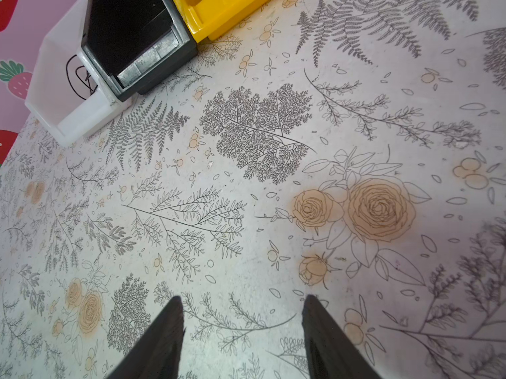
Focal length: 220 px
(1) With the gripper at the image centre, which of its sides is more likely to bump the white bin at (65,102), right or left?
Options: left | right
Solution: left
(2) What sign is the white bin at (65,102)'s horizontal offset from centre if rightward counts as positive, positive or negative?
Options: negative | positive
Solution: negative
